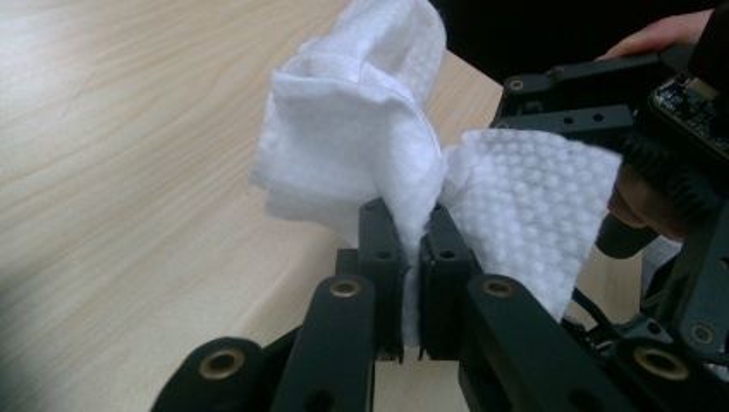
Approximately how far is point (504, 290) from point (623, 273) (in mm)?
307

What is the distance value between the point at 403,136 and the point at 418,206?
1.9 centimetres

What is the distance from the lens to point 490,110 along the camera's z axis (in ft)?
1.251

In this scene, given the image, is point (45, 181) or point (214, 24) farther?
point (214, 24)

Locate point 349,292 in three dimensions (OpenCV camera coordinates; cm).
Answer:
(-0.3, 1.6, 7.0)

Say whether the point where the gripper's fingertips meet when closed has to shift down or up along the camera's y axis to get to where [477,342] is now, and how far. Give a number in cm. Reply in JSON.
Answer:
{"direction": "down", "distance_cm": 1.8}

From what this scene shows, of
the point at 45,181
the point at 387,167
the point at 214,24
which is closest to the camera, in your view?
the point at 387,167

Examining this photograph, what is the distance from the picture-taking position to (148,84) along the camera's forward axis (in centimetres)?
25.6

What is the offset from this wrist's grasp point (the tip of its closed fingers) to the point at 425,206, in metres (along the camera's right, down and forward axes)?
(0.006, -0.007, -0.020)

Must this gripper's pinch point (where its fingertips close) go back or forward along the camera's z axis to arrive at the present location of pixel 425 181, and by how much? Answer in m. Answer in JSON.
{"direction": "back", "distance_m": 0.018}

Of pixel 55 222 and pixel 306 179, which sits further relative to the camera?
pixel 55 222

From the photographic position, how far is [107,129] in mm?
227

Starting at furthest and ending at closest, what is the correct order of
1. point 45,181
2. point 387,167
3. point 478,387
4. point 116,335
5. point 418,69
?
point 45,181 → point 116,335 → point 418,69 → point 387,167 → point 478,387

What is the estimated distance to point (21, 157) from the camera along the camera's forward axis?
0.202 meters

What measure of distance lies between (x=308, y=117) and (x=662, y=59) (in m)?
0.130

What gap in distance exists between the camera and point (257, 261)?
0.212 m

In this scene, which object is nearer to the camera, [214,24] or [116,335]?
[116,335]

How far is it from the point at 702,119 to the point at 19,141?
313mm

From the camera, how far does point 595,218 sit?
0.091 m

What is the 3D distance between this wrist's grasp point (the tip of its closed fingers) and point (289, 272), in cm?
11.9

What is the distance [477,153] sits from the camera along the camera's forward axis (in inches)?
4.38

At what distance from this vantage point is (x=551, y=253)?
0.091m

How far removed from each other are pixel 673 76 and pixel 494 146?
0.078 metres

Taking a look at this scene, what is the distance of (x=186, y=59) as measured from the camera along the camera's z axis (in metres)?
0.281

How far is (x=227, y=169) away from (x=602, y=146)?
0.204m

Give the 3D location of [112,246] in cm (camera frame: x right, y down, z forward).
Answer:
(-13.1, 2.1, 19.2)

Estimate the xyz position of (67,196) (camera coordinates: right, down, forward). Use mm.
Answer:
(-159, -5, 198)
